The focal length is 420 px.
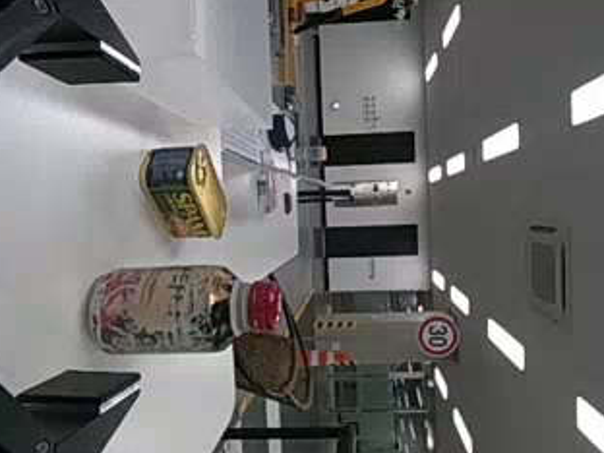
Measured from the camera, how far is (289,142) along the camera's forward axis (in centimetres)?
149.2

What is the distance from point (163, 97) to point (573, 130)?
3620 millimetres

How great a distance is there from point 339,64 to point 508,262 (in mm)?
6283

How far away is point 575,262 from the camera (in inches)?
124.84

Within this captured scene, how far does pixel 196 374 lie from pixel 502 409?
5470 mm

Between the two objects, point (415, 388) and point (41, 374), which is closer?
point (41, 374)

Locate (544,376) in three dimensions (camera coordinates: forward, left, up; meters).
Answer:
(3.750, -2.288, -1.417)

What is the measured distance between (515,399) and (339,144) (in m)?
6.465

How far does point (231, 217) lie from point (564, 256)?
3324 mm

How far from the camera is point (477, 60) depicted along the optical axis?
548.7cm

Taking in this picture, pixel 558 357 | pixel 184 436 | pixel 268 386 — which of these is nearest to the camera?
pixel 184 436

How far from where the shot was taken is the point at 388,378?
9.607 metres

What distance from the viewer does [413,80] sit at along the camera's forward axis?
29.685 feet

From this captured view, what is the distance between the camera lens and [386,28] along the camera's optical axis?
901.7 cm

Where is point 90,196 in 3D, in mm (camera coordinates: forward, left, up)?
(325, 156, 22)

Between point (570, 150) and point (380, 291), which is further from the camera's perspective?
point (380, 291)

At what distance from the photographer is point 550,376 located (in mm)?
3634

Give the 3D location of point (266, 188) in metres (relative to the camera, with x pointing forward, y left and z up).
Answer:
(1.298, 0.105, 0.115)

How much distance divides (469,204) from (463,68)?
6.706 feet

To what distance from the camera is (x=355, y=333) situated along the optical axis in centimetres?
644.7

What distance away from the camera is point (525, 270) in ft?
13.653

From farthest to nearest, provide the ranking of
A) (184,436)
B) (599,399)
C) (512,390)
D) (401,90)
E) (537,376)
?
(401,90)
(512,390)
(537,376)
(599,399)
(184,436)

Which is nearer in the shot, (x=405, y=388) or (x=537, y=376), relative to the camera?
(x=537, y=376)
